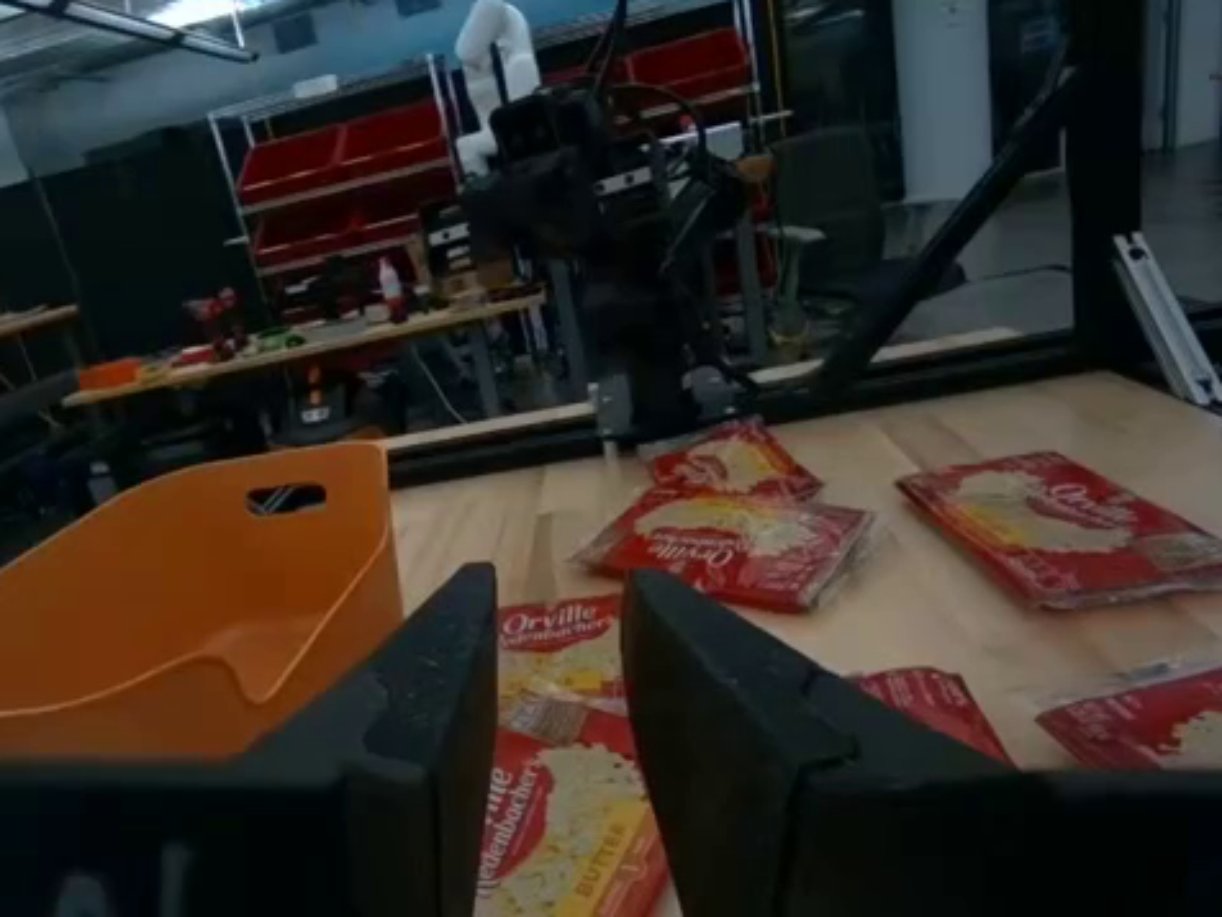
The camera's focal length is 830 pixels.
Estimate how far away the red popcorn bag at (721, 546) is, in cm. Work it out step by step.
Real span ≈ 15.9 cm
Edges: (605, 531), (849, 564)
Span in pixels = sqrt((849 - 605)^2 + (564 - 531)^2) = 246 px
Depth = focal length * real span / span in pixels = 830 * 15.9 / 246 = 53.6 cm
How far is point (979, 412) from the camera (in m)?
0.67
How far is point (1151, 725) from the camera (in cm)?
31.6
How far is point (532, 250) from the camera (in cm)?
57.5
